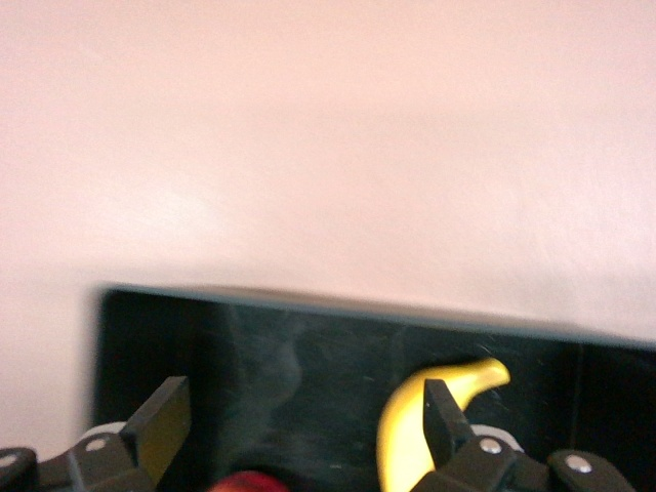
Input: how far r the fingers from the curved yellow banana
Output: Measured at the fingertips, my distance to the curved yellow banana is 0.124 m.
